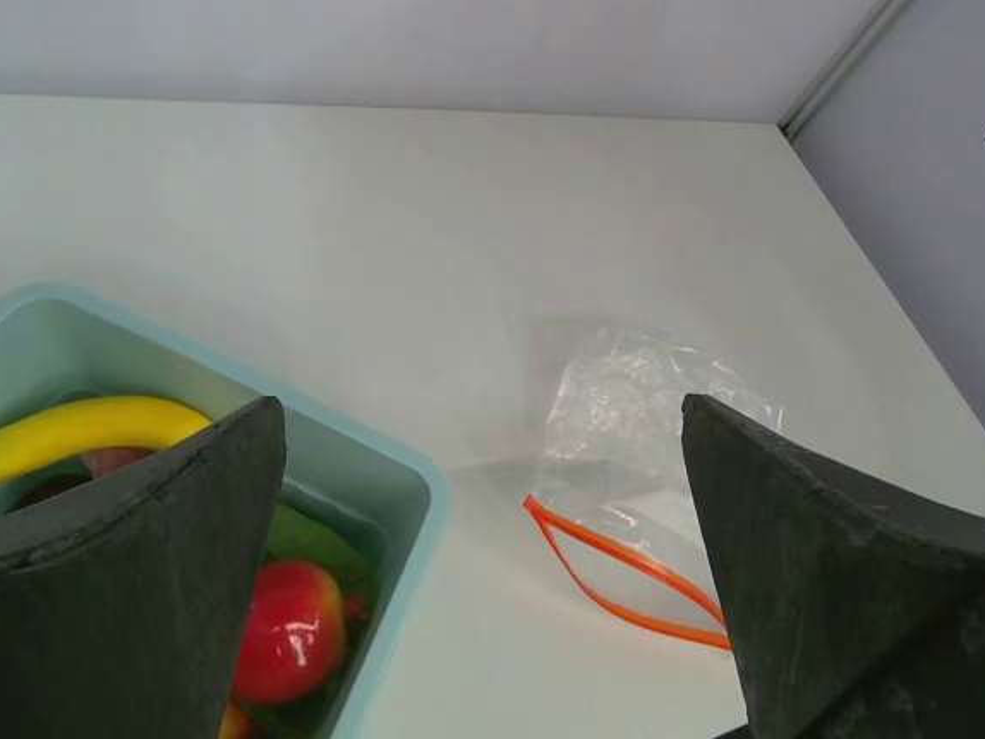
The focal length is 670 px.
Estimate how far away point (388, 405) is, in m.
0.581
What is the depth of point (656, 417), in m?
0.657
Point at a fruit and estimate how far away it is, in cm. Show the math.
Pixel: (62, 431)
Edge pixels: (61, 405), (73, 455)
Apparent span = √((73 - 61)² + (455 - 405)²) = 51 px
Actual span ≈ 3.2 cm
Depth = focal length · actual span / apparent span = 670 · 3.2 / 51 = 42.0 cm
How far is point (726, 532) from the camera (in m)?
0.122
